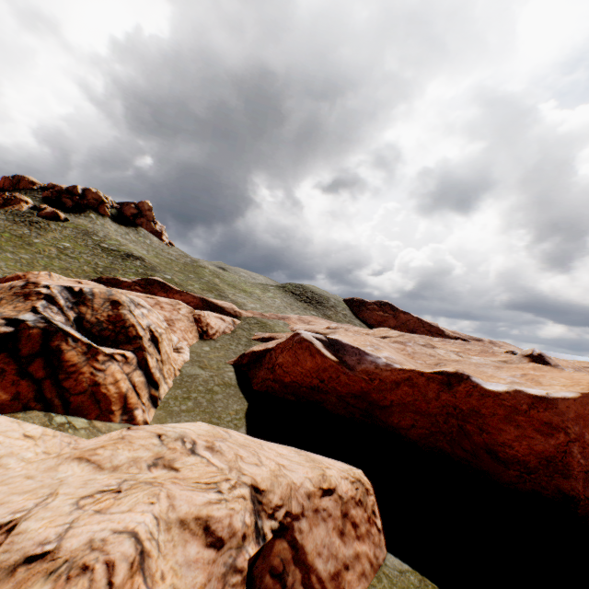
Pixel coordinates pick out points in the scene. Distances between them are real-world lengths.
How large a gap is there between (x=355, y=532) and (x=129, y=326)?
1611cm

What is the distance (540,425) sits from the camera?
17188 millimetres

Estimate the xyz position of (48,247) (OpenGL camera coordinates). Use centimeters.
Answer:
(-3344, 644, -4000)

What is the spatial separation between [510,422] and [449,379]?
393 centimetres

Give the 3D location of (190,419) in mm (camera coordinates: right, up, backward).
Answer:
(-6224, -7496, -17703)

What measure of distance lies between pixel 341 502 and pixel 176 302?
79.0 feet

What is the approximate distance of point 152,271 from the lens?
4588 cm

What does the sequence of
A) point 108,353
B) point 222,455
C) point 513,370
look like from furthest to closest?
point 513,370 > point 108,353 > point 222,455

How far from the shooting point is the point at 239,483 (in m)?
10.5

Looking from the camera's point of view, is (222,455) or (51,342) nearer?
(222,455)

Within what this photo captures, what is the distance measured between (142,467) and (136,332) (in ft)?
33.0

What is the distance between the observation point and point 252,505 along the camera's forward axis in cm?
1005

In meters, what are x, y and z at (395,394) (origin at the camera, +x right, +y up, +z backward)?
(6.92, -6.86, -20.23)

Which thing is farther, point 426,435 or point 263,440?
point 426,435

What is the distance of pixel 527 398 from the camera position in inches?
675

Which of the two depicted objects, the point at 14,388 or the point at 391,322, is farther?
the point at 391,322

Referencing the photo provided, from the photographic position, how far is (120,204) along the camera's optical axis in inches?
2699

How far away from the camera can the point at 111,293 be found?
1861 cm

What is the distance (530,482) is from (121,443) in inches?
934

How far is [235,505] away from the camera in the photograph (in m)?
9.21

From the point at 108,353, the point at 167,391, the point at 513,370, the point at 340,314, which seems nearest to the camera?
the point at 108,353

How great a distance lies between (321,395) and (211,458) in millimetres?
12396

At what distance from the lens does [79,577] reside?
6.08 metres
